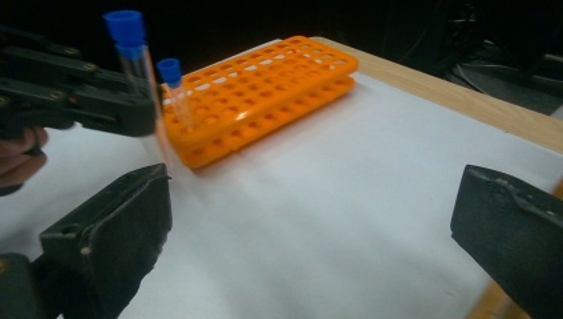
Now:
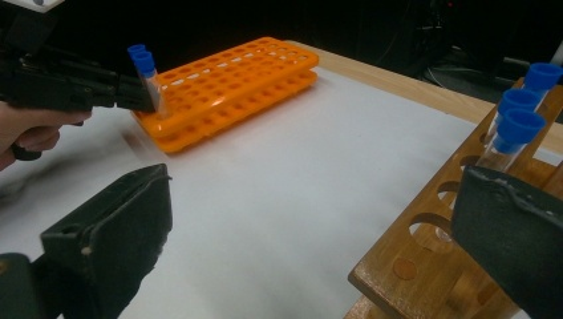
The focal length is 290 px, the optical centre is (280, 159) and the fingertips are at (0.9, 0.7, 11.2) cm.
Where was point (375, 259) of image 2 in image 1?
out of view
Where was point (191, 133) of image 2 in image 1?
[218, 146]
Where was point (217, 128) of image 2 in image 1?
[245, 140]
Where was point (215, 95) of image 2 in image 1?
[246, 103]
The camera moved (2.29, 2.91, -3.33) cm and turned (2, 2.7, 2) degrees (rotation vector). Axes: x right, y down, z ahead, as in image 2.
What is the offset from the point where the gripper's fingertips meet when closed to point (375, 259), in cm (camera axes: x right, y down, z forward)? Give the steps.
Match in image 1: out of view, so can't triangulate
Depth ≈ 13.0 cm
Right of the camera = (x - centre x) * depth / focal length = (375 - 280) * 13.0 / 290 = 4.3 cm
Down from the camera = (y - centre y) * depth / focal length = (259 - 159) * 13.0 / 290 = 4.5 cm
Offset = (right, down, depth) - fingertips = (4.3, 4.5, 13.0) - (0.9, 0.7, 11.2) = (3.4, 3.8, 1.8) cm
Between the fingers? no
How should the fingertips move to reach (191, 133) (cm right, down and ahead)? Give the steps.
Match in image 1: (218, 146)
Lens distortion: small
Corrected for the turn = (218, 146) rotated by (-2, -2.7, -2) degrees = (203, 158)
Parallax in y = 158 - 133 = 25 px
Pixels from centre = 158 - 159 = -1 px
Depth = (focal length * move down - pixels from centre * move ahead) / parallax = (290 * 2.91 - (-1) * (-3.33)) / 25 = (843.9 - 3.33) / 25 = 840.57 / 25 = 33.6 cm
Right of the camera = (x - centre x) * depth / focal length = (191 - 280) * 33.6 / 290 = -10.3 cm
Down from the camera = (y - centre y) * depth / focal length = (133 - 159) * 33.6 / 290 = -3.0 cm
Offset = (right, down, depth) - fingertips = (-10.3, -3.0, 33.6) - (0.9, 0.7, 11.2) = (-11.2, -3.7, 22.4) cm
Between the fingers? no
